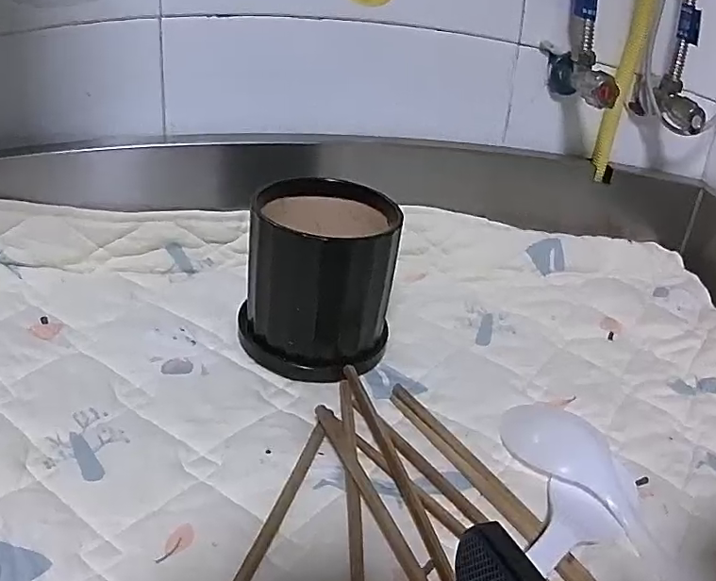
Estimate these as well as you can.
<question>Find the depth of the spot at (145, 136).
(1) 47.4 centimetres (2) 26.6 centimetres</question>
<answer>(1)</answer>
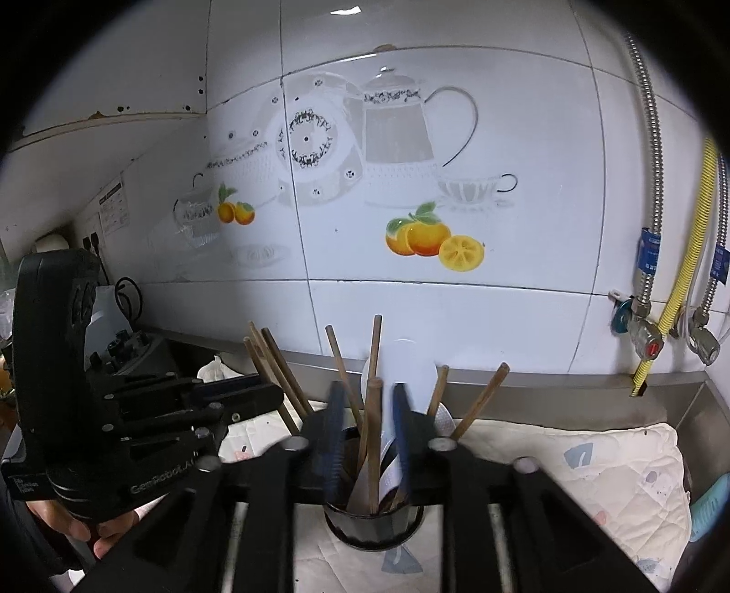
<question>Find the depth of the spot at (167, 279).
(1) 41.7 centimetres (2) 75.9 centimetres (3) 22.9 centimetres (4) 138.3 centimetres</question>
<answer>(1)</answer>
